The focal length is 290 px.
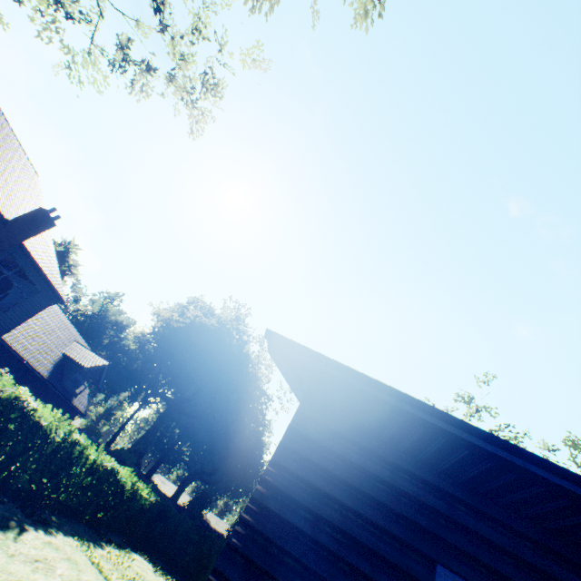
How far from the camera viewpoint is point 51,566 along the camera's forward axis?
7598mm

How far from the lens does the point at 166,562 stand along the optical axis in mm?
18578

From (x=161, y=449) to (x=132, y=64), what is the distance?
206 ft

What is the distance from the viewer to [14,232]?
1460cm

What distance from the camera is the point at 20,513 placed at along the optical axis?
8828 millimetres

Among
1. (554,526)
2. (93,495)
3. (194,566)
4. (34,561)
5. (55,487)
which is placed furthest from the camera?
(194,566)

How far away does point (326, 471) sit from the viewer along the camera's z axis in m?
3.70

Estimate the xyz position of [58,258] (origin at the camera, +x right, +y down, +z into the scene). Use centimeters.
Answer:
(-4047, -562, 5069)

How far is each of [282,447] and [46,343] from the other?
936 inches

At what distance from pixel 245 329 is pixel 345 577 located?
1980 inches

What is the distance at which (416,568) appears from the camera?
3094 mm

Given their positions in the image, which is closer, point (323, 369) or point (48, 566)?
point (323, 369)

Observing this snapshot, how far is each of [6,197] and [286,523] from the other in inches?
786

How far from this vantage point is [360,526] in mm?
3326

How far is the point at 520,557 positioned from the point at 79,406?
2798 centimetres

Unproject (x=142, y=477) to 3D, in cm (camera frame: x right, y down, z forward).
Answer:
(-1659, 2095, 3247)

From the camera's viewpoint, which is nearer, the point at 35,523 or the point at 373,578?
the point at 373,578

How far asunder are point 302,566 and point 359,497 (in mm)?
942

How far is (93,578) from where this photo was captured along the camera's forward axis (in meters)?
8.36

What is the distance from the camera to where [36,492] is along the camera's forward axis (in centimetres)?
1039

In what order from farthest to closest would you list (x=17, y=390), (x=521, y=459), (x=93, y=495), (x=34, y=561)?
(x=93, y=495) > (x=17, y=390) > (x=34, y=561) > (x=521, y=459)

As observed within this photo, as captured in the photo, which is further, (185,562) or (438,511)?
(185,562)

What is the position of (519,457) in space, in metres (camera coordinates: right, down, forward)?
(2.19, 1.60, 2.77)
